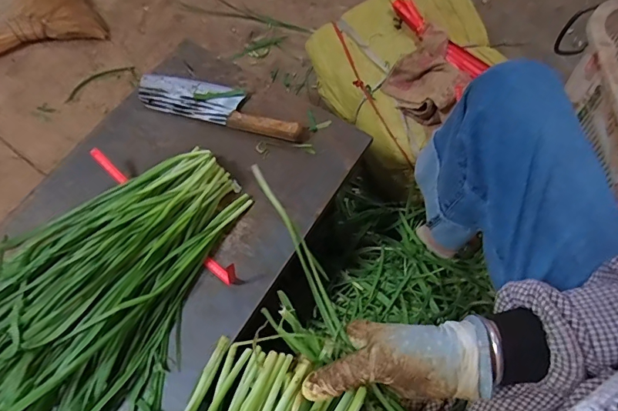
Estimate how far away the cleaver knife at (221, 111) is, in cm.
70.7
